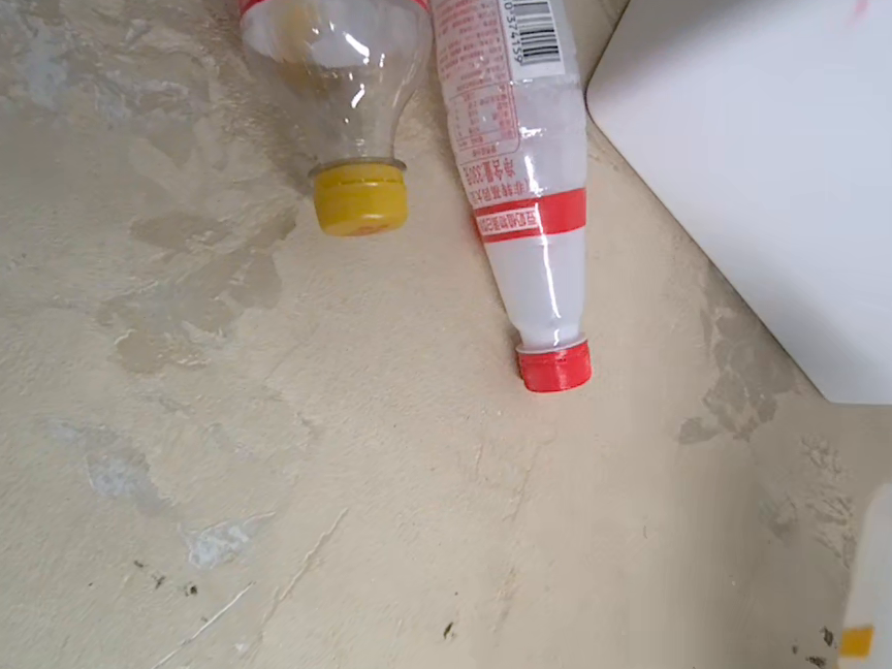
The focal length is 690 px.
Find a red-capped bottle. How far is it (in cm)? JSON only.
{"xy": [513, 95], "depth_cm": 25.0}
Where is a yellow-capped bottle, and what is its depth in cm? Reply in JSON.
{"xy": [329, 19], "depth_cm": 20.3}
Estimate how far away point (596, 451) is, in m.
0.33
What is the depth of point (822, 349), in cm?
40.3
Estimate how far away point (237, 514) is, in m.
0.23
